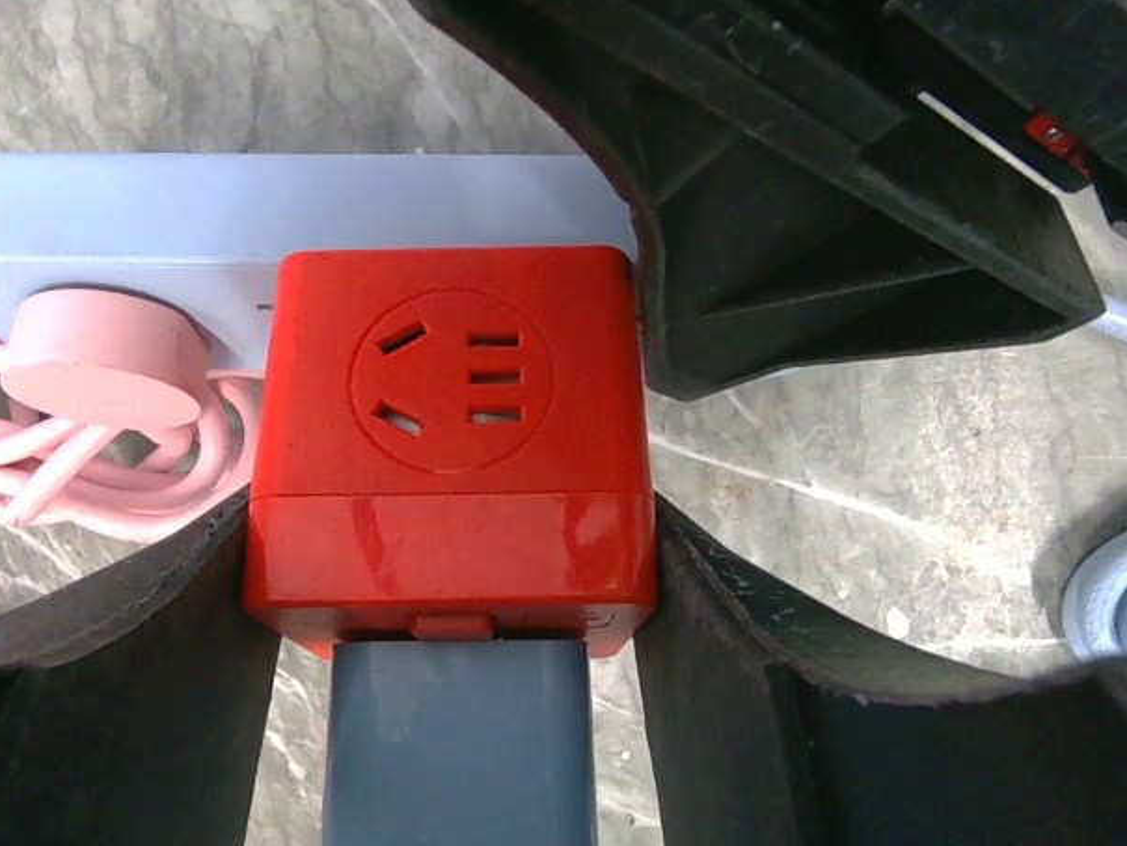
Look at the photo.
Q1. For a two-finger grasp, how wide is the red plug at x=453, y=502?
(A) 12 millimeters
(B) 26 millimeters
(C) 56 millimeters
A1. (C)

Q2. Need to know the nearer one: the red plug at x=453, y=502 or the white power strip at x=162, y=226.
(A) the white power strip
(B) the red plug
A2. (B)

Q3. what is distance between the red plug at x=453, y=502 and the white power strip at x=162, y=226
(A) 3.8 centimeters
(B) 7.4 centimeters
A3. (B)

